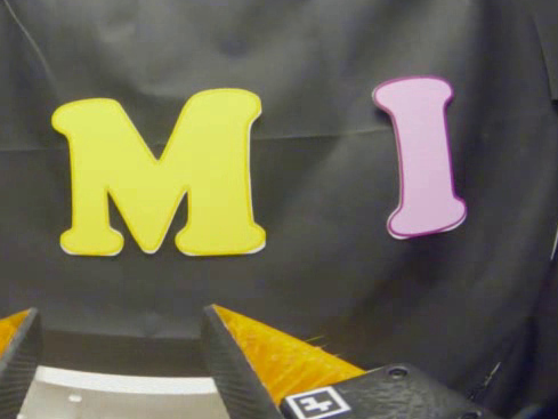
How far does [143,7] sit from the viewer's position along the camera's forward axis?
52.3 centimetres

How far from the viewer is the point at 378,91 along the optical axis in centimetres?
59.5

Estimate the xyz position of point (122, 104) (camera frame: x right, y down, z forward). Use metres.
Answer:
(-0.250, -0.196, 0.531)

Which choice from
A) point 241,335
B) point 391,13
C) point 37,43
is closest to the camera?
point 241,335

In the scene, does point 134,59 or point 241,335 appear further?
point 134,59

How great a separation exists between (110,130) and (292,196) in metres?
0.326

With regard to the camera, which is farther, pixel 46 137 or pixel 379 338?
pixel 379 338

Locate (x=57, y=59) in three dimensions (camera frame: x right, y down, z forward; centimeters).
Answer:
(-37.1, -29.8, 49.5)

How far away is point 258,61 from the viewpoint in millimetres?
571

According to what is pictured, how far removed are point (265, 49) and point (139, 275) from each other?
488 millimetres

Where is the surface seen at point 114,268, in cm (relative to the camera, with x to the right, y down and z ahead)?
(-27.0, 12.2, 56.8)

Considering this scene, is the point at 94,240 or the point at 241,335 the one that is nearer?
the point at 241,335

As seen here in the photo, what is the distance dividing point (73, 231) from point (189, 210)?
0.205 m

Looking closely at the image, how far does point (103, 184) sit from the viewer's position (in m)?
0.542

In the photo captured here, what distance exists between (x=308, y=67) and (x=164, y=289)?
491 mm

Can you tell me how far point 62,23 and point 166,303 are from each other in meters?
0.610

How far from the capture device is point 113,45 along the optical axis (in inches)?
20.29

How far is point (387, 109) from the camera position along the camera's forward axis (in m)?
0.596

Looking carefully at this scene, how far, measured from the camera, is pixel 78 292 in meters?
0.559

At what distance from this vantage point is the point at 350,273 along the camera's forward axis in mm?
626

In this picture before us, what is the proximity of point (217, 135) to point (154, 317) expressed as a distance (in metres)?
0.372

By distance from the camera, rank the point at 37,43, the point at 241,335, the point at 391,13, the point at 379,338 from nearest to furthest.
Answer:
the point at 241,335
the point at 37,43
the point at 391,13
the point at 379,338

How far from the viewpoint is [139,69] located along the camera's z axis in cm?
53.0
